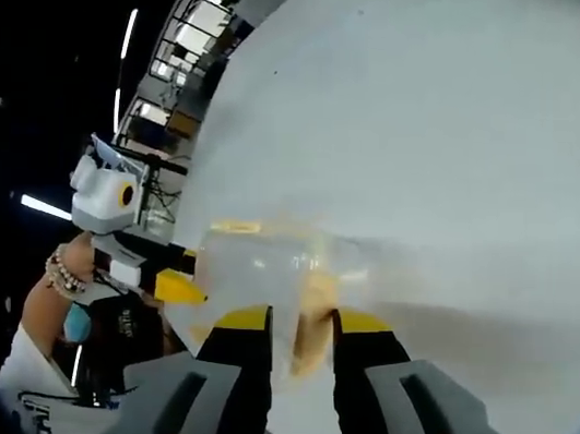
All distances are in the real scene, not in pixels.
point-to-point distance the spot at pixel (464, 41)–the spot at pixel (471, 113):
3.7 inches
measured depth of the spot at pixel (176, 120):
164.6 inches
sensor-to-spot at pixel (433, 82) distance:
6.0 inches
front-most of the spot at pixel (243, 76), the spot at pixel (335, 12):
the spot at pixel (335, 12)
